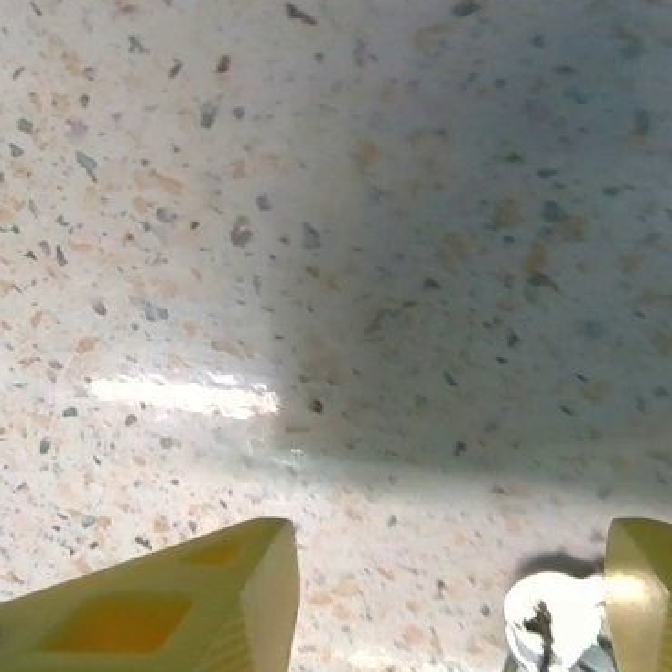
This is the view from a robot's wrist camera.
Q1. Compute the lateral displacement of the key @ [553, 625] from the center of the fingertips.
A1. 17 millimetres right

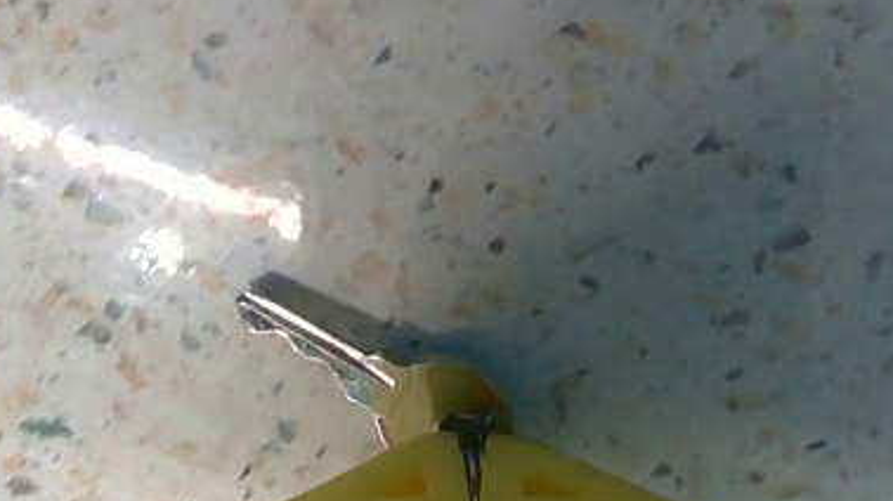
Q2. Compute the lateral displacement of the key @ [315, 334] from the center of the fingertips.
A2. 17 millimetres left

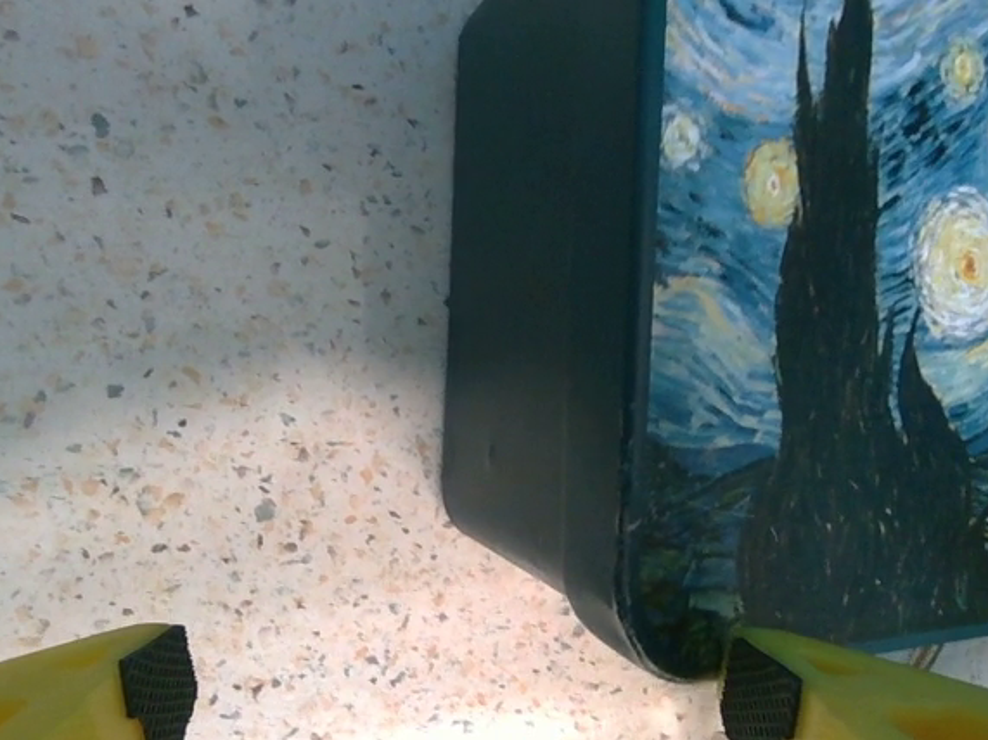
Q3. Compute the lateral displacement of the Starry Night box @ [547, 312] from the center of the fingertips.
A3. 15 millimetres right

